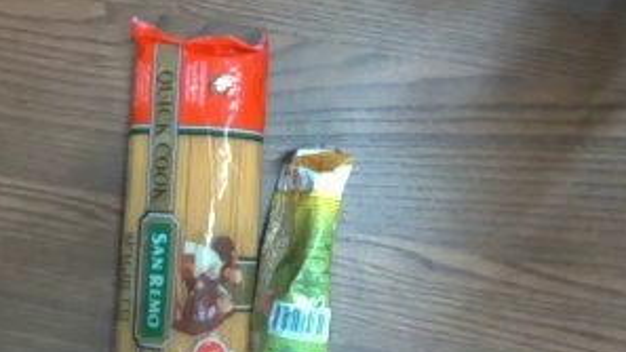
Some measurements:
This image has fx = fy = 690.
1. How far from the camera would you say the surface at (30, 79) is in cm? Format: JSON
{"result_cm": 42.7}
2. how far the surface at (49, 313) from the surface at (336, 327)
Measure in cm. Format: JSON
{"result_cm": 18.4}
3. Estimate the distance from the camera to the surface at (167, 165). Measure in cm. Format: JSON
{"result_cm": 40.4}
